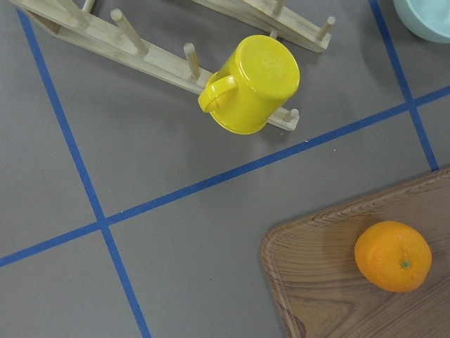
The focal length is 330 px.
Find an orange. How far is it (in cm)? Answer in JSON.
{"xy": [393, 256], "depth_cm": 32.9}
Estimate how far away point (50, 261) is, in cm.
38.9
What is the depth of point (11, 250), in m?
0.388
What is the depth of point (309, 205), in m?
0.395
